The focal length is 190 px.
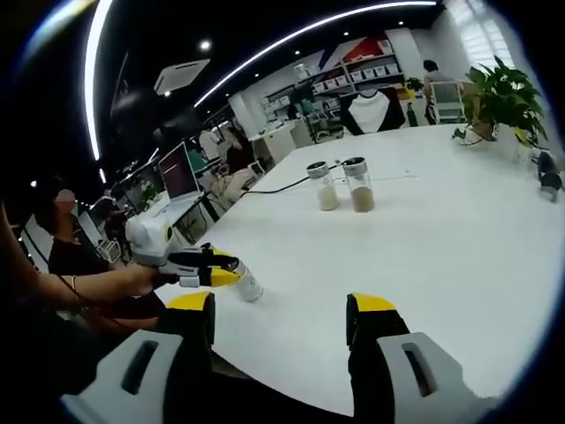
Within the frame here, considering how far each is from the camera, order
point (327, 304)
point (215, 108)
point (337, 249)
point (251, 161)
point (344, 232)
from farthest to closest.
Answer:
point (215, 108)
point (251, 161)
point (344, 232)
point (337, 249)
point (327, 304)

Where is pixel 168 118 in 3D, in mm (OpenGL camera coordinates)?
(-1276, 1053, -1646)

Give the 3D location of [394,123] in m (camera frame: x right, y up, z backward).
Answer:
(0.671, 0.519, -0.856)

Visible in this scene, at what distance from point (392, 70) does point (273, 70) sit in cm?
339.8

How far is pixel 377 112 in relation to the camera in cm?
92.0

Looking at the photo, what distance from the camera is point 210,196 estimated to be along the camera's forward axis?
2.257m

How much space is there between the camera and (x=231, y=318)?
1.020 feet

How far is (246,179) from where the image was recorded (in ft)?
7.475

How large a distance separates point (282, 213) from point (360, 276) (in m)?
0.340

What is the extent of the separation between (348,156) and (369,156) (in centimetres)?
11.1

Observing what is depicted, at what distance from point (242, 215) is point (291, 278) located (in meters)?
0.409

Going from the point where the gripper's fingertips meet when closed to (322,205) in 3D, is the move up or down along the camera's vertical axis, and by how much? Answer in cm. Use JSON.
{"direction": "up", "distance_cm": 7.1}

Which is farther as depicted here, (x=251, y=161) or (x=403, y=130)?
(x=251, y=161)

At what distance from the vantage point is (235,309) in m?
0.327

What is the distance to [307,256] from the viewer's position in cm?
38.0

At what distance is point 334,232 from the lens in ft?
1.328

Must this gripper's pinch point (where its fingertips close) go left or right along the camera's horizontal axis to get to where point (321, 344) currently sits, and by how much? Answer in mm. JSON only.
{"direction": "right", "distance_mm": 48}

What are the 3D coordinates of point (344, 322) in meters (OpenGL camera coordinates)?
(0.094, -0.163, -0.225)

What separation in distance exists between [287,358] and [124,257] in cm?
408.1

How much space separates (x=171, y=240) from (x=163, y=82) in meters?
3.390

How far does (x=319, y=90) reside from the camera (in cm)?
423.1

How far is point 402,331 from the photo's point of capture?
0.186 ft

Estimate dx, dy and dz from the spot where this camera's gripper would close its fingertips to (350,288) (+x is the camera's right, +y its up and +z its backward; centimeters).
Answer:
(10.5, -7.1, -14.4)

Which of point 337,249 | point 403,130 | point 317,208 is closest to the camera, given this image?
point 337,249

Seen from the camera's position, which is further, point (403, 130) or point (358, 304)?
point (403, 130)

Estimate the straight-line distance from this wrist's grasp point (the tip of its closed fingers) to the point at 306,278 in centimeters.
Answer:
21.9

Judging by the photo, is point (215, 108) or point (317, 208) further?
point (215, 108)
